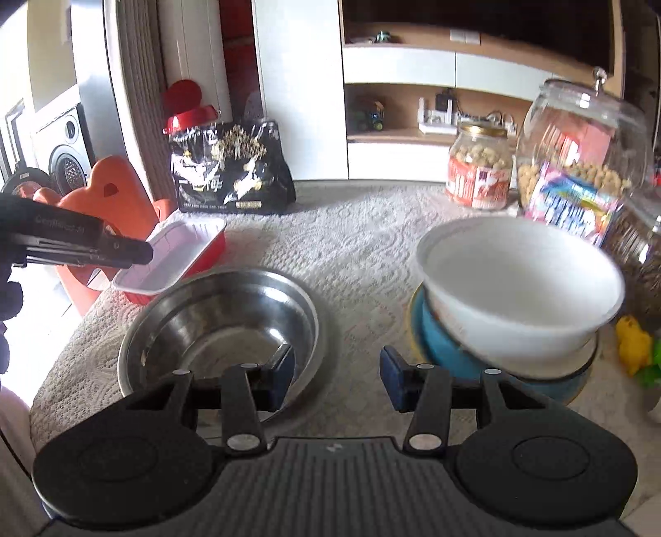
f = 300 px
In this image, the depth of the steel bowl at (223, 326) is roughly 11.3 in.
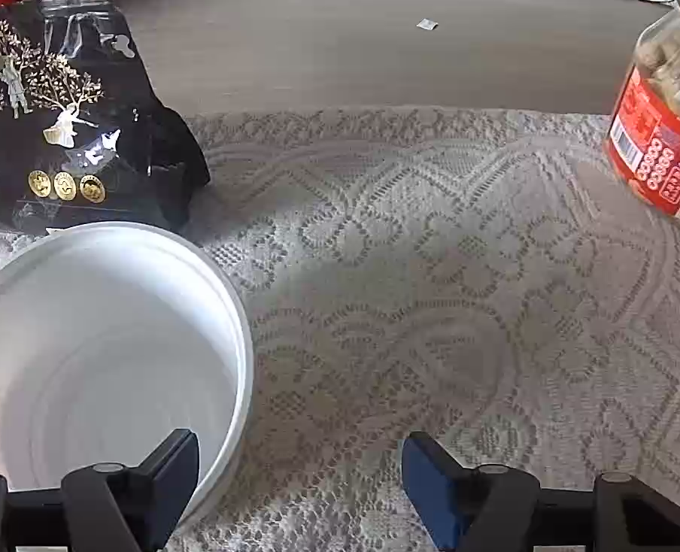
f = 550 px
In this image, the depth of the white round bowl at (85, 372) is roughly 11.0 in.
